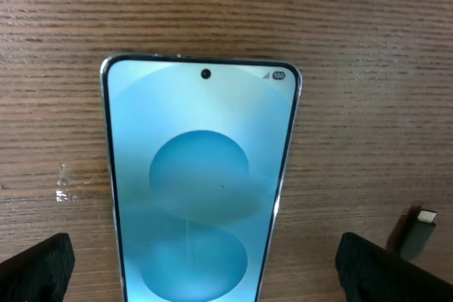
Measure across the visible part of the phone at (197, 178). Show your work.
Real size ≈ 6.9 cm
Edge pixels: (111, 178), (282, 178)
Size in pixels = 282 - 111 = 171 px
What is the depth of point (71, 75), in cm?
9.5
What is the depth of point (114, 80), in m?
0.090
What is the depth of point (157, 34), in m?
0.094
